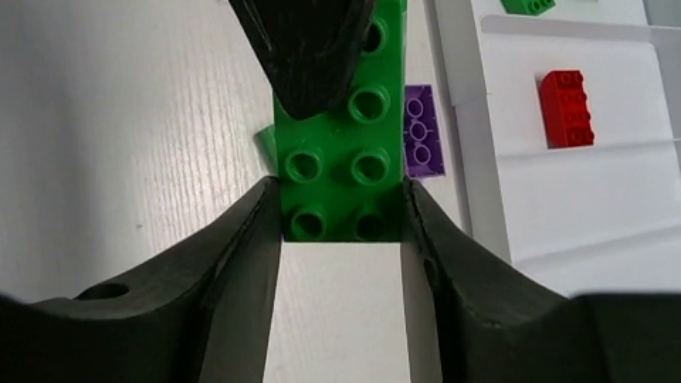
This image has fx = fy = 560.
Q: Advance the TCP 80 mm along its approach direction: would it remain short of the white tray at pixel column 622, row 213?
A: yep
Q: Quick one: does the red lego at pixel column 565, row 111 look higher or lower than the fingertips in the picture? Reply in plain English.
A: In the picture, the red lego at pixel column 565, row 111 appears higher than the fingertips.
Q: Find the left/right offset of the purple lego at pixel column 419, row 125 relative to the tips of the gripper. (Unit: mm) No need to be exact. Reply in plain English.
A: Roughly 42 mm right.
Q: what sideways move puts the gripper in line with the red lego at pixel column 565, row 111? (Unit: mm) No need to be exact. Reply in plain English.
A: From here, 165 mm right.
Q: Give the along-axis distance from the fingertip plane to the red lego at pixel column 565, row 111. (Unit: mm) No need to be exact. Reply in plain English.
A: The red lego at pixel column 565, row 111: 212 mm.
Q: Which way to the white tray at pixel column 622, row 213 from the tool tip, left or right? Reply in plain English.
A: I'd say right.
